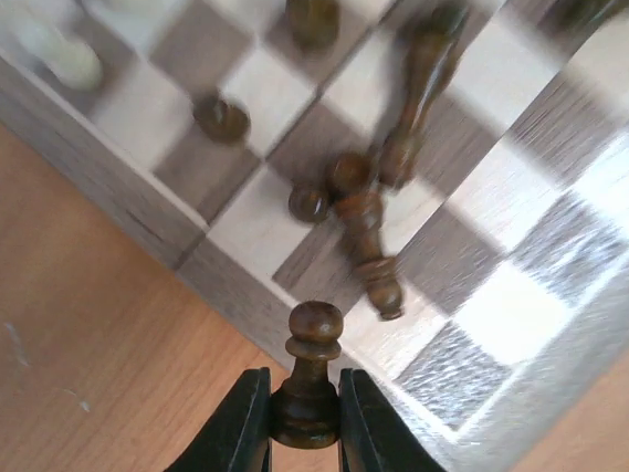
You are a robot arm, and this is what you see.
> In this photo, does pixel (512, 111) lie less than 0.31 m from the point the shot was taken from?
yes
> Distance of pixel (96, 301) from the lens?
Roughly 0.187 m.
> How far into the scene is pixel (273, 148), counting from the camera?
It's about 0.155 m away.
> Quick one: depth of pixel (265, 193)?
Estimated at 0.156 m.
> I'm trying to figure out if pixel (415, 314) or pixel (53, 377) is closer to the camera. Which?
Pixel (415, 314) is closest.
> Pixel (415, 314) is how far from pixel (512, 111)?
Somewhere around 0.079 m.
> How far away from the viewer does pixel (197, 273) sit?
About 0.159 m from the camera.
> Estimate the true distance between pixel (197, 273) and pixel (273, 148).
0.054 m or so.
